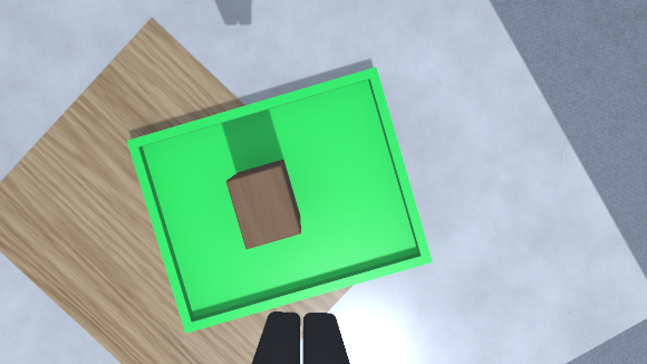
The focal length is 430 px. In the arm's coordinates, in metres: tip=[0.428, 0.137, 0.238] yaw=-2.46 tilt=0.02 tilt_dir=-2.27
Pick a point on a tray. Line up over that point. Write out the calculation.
Tray: at (328, 185)
Going straight down, the gripper lands at: (298, 225)
Offset right in the picture ≈ 0.022 m
Offset up in the picture ≈ 0.018 m
Picture right, in the arm's axes = (cos(yaw), sin(yaw)) = (cos(-2.46), sin(-2.46)) = (-0.777, -0.630)
Picture up, in the arm's axes = (-sin(yaw), cos(yaw)) = (0.630, -0.777)
Move = offset right · picture right + offset up · picture up = 0.022 · (-0.777, -0.630) + 0.018 · (0.630, -0.777) = (-0.006, -0.028) m
Goal = tip + move = (0.428, 0.137) + (-0.006, -0.028) = (0.422, 0.109) m
Distance to move = √((-0.006)² + (-0.028)²) = 0.029 m
Lined up before moving (within 0.02 m)? 0.029 ≥ 0.02, so no
